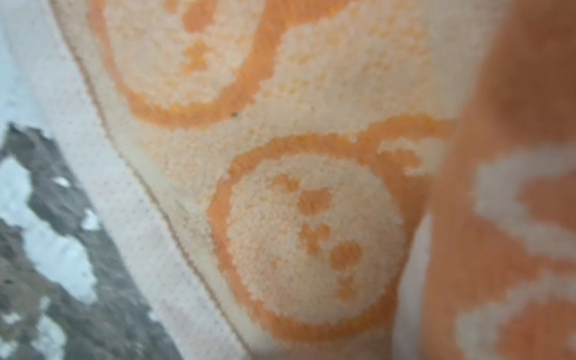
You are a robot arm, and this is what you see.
### Where along the depth axis is the spot at (x=142, y=2), counting from the camera?
I'd say 83 millimetres.

### Say the depth of the spot at (x=427, y=166).
Maybe 81 millimetres.

### Range to the spot at (x=357, y=46)?
That's 76 millimetres.

### Need depth of the spot at (x=142, y=250) from the camera.
I'd say 98 millimetres.

